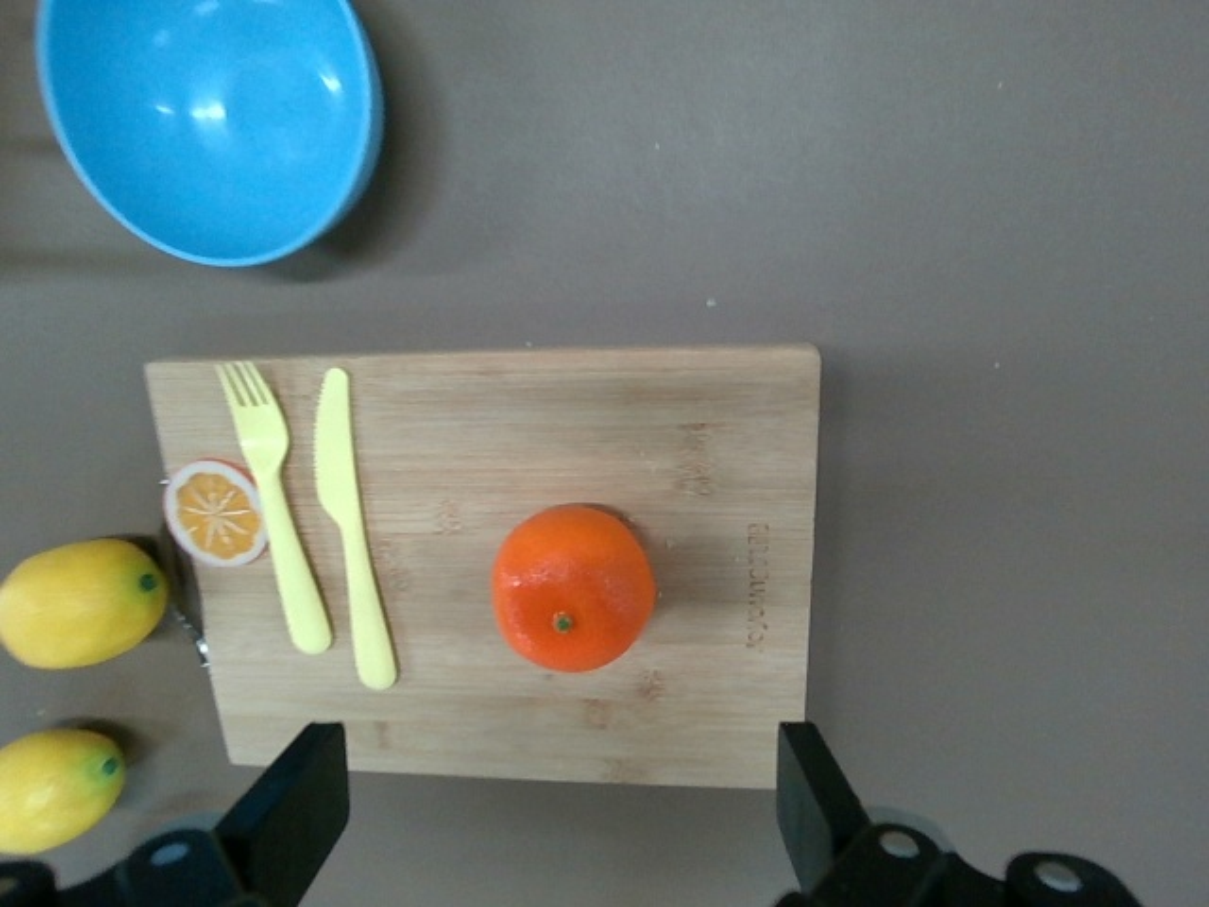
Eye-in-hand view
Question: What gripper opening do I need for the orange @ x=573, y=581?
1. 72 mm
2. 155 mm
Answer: 1. 72 mm

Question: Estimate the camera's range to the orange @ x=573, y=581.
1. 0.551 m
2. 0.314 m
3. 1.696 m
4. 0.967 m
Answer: 2. 0.314 m

